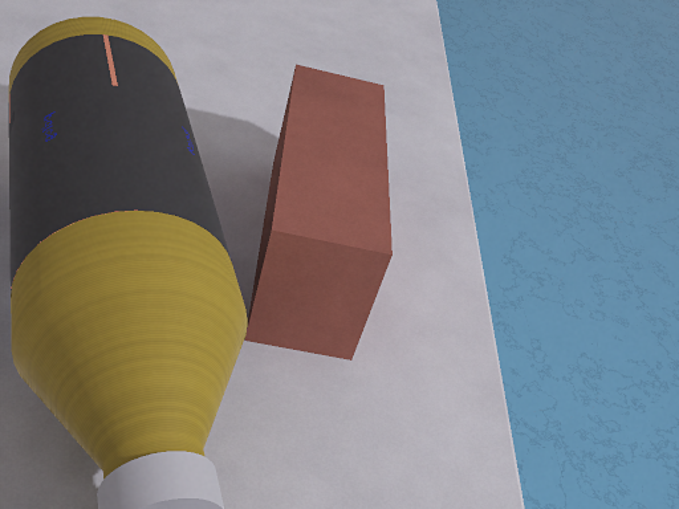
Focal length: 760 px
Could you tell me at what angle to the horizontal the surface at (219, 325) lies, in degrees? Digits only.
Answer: 54
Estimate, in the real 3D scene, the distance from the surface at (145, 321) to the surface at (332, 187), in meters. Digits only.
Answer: 0.100
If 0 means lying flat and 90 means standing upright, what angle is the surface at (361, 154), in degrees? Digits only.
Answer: 0
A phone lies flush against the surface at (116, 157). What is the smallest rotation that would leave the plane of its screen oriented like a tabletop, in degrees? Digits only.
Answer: 5
